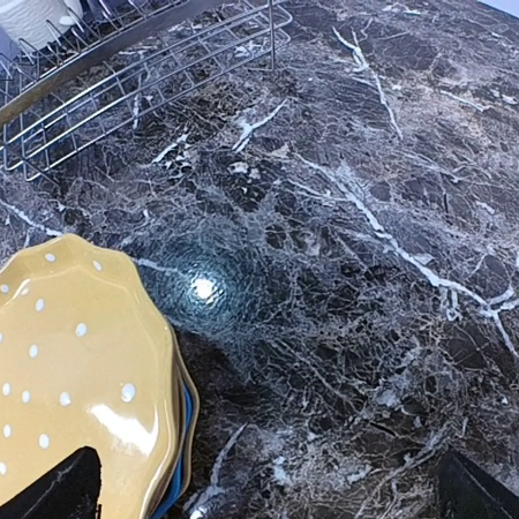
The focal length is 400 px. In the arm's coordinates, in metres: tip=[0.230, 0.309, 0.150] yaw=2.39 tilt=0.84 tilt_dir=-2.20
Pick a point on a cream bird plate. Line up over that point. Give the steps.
Cream bird plate: pixel (64, 362)
Spot straight below the gripper: (302, 451)
Gap right in the image ≈ -0.129 m
Gap up in the image ≈ 0.045 m
Image right, in the arm's axes = (cos(yaw), sin(yaw)) = (cos(2.39), sin(2.39)) = (-0.731, 0.683)
Image up, in the arm's axes = (-sin(yaw), cos(yaw)) = (-0.683, -0.731)
Move = gap right · image right + gap up · image up = -0.129 · (-0.731, 0.683) + 0.045 · (-0.683, -0.731) = (0.064, -0.121) m
Target = tip + move = (0.230, 0.309) + (0.064, -0.121) = (0.294, 0.188) m
Length of the move = √(0.064² + (-0.121)²) = 0.137 m
Lined up before moving (within 0.02 m)? 0.137 ≥ 0.02, so no
